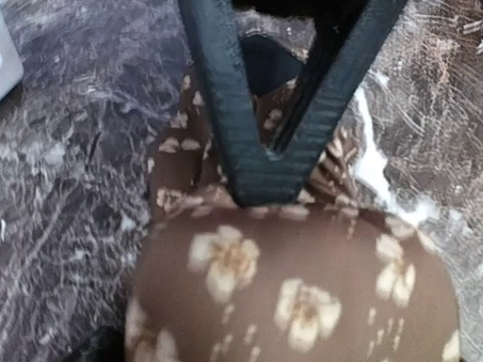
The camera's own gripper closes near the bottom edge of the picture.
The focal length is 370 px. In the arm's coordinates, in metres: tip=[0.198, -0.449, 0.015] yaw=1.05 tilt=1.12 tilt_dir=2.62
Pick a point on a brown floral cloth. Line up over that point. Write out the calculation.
Brown floral cloth: pixel (317, 302)
Spot straight below the gripper: (258, 346)
Gap right in the picture ≈ 0.010 m
Gap up in the picture ≈ 0.000 m
Picture right, in the arm's axes = (cos(yaw), sin(yaw)) = (cos(1.05), sin(1.05)) = (0.498, 0.867)
Picture up, in the arm's axes = (-sin(yaw), cos(yaw)) = (-0.867, 0.498)
Move = gap right · picture right + gap up · picture up = 0.010 · (0.498, 0.867) + 0.000 · (-0.867, 0.498) = (0.005, 0.009) m
Goal = tip + move = (0.198, -0.449) + (0.005, 0.009) = (0.203, -0.440) m
Distance to move = √(0.005² + 0.009²) = 0.010 m
Lined up before the move (within 0.02 m)? 0.010 < 0.02, so yes
